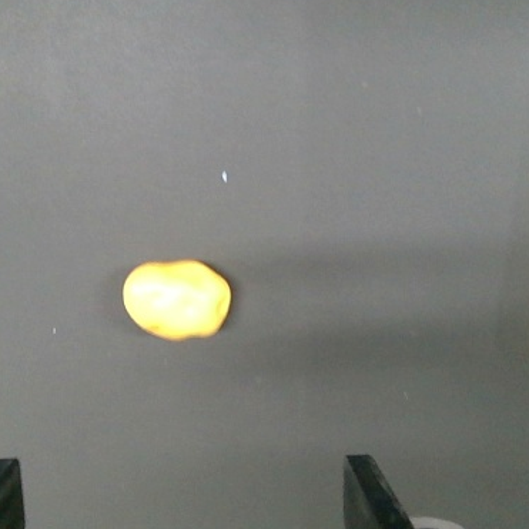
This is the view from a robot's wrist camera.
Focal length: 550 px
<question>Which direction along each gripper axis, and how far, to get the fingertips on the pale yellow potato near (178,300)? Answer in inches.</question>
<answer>Left 1.0 in, then up 0.9 in, then forward 11.9 in</answer>
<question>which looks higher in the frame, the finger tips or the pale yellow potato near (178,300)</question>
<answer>The pale yellow potato near (178,300)</answer>
